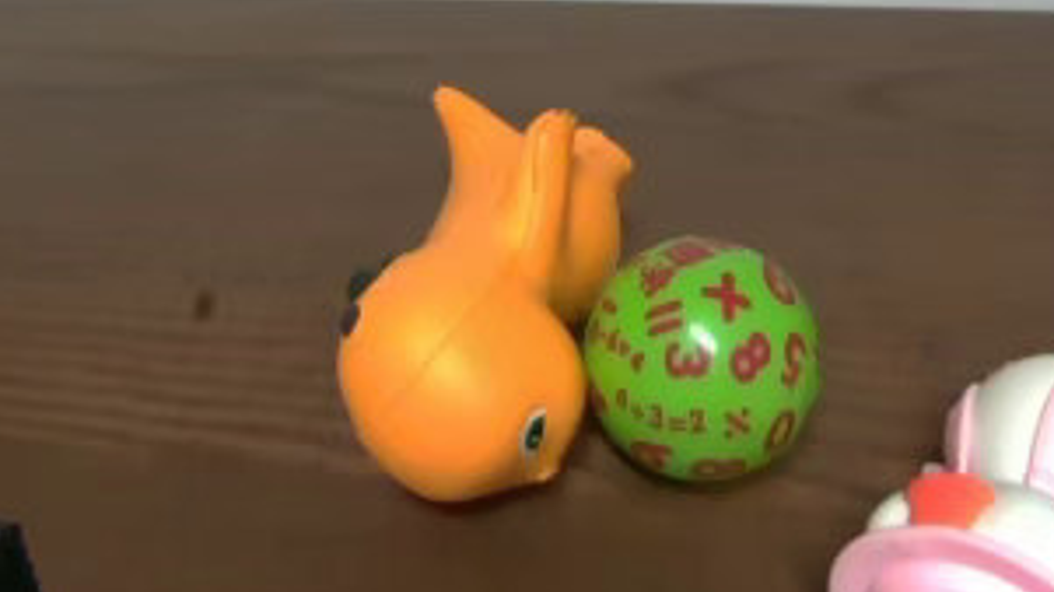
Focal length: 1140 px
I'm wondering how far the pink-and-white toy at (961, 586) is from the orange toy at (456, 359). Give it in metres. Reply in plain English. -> The real-world distance between the orange toy at (456, 359) and the pink-and-white toy at (961, 586) is approximately 0.131 m.
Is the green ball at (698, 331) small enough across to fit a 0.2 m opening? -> yes
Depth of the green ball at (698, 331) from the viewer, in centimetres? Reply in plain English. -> From the viewpoint of this photo, the green ball at (698, 331) is 29.6 cm away.
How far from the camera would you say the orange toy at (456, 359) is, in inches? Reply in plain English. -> Seen from the camera, the orange toy at (456, 359) lies at a depth of 11.6 in.
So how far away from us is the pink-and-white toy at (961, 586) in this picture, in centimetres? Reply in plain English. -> Measured from the camera, the pink-and-white toy at (961, 586) is 24.4 cm away.
